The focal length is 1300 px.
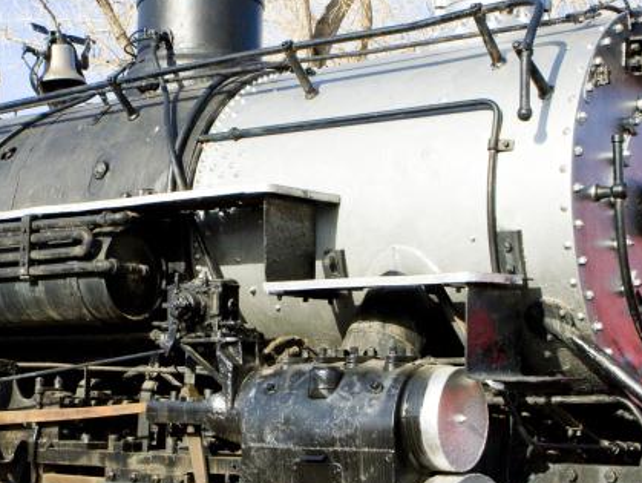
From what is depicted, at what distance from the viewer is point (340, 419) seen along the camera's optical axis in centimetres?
473

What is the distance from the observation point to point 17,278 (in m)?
6.07

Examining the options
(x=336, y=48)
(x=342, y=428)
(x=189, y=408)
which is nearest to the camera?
(x=342, y=428)

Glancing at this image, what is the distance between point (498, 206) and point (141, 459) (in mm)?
1942

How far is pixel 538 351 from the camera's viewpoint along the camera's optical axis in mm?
5234

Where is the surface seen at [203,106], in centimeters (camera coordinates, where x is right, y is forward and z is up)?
(-57, 627, 65)

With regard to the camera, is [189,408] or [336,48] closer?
[189,408]

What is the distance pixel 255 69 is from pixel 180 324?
1.37 metres

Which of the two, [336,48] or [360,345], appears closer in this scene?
[360,345]

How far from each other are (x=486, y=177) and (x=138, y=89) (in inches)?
95.0

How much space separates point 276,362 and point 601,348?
1390 millimetres

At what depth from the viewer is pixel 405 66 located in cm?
587

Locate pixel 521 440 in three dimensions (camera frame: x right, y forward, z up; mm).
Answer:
(779, 5159, -775)

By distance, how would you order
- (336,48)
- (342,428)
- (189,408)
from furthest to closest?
(336,48), (189,408), (342,428)

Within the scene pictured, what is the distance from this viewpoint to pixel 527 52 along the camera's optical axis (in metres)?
5.13

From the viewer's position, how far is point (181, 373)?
19.6 feet

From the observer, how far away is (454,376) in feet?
15.4

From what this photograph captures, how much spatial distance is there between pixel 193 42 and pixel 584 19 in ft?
8.93

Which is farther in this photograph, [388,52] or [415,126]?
[388,52]

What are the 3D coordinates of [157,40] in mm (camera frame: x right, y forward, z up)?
(-922, 7264, 1129)

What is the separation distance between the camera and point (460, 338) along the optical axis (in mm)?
5297

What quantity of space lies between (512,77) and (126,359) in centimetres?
224

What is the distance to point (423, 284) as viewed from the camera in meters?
4.85
